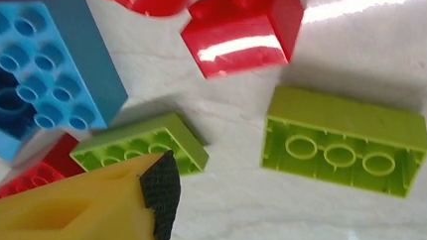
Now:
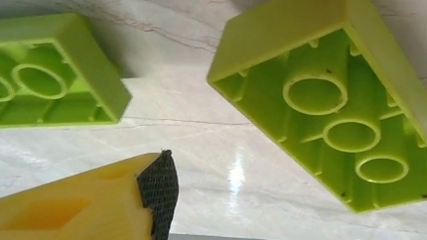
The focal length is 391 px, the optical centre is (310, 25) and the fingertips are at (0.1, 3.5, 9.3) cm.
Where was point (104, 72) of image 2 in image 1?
[193, 144]
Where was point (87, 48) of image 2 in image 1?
[182, 131]
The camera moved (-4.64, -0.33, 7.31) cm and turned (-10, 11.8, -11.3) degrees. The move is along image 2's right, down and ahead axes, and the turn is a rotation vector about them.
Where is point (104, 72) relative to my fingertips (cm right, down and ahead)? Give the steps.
Same point in image 1: (193, 144)
Lens distortion: small
Without the rotation = (193, 144) rotated by (10, -11.8, 11.3) degrees = (88, 46)
Disparity in y = 46 − 72 = -26 px
Pixels from centre = 46 − 25 = 21 px
Depth = (focal length × move down − pixels from centre × move ahead) ÷ disparity = (391 × (-0.33) − 21 × 7.31) ÷ (-26) = (-129.03 − 153.51) ÷ (-26) = -282.54 ÷ (-26) = 10.9 cm
Right of the camera = (x − centre x) × depth ÷ focal length = (104 − 310) × 10.9 ÷ 391 = -5.7 cm
Down from the camera = (y − centre y) × depth ÷ focal length = (72 − 25) × 10.9 ÷ 391 = 1.3 cm
From the fingertips = (right, down, depth) − fingertips = (-5.7, 1.3, 10.9) − (0.1, 3.5, 9.3) = (-5.8, -2.2, 1.6) cm
Would closing now pinch that exact spot? no
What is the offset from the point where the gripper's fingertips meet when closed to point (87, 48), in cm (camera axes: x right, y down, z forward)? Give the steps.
Same point in image 1: (182, 131)
Lens distortion: small, but the parallax is too slight for a reliable depth
Estimated depth ≈ 9.7 cm
Right of the camera = (x − centre x) × depth ÷ focal length = (87 − 310) × 9.7 ÷ 391 = -5.5 cm
Down from the camera = (y − centre y) × depth ÷ focal length = (48 − 25) × 9.7 ÷ 391 = 0.6 cm
From the fingertips = (right, down, depth) − fingertips = (-5.5, 0.6, 9.7) − (0.1, 3.5, 9.3) = (-5.6, -2.9, 0.4) cm
Would closing now pinch that exact spot? no
